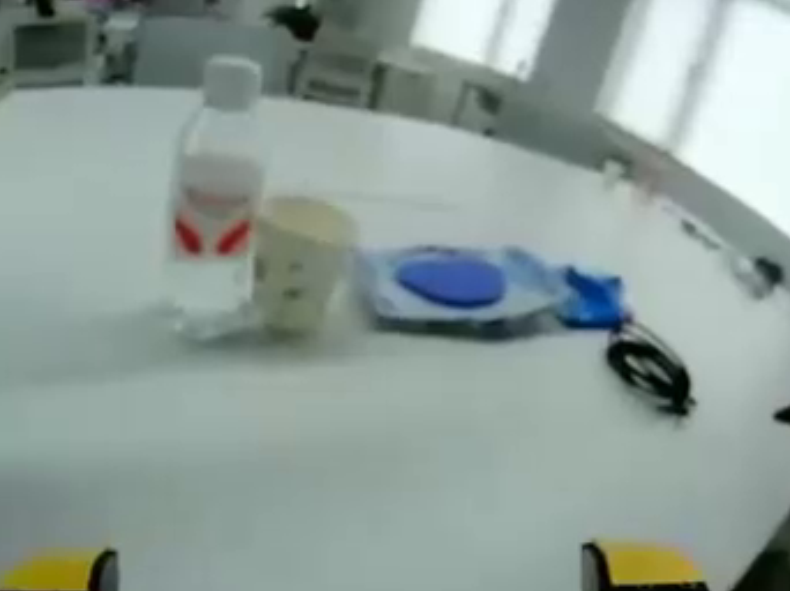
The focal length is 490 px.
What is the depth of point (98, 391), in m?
0.263
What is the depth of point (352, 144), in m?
0.815
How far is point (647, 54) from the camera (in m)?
2.062
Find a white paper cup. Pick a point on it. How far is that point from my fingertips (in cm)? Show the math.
Where the fingertips would meet: at (326, 533), depth ≈ 12.4 cm
White paper cup: at (303, 236), depth ≈ 29.7 cm
Ahead = object depth - fingertip depth = 29.7 - 12.4 = 17.3 cm
Right of the fingertips ≈ -1.8 cm
Down from the fingertips ≈ -11.7 cm
Distance = sqrt(ahead^2 + right^2 + down^2) = sqrt(17.3^2 + (-1.8)^2 + (-11.7)^2) = 21.0 cm
